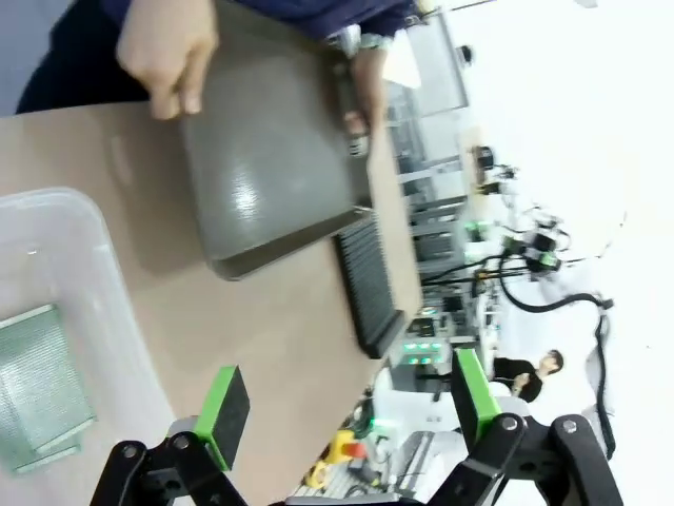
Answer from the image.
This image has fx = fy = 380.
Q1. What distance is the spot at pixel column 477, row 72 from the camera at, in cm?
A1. 366.1

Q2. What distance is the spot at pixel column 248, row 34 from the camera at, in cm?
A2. 39.4

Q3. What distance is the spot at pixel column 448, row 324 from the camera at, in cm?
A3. 287.7

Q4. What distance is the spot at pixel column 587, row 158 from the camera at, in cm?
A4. 343.6

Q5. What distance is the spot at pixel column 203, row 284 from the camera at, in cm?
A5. 44.4

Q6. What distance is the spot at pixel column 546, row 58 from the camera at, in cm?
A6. 325.3

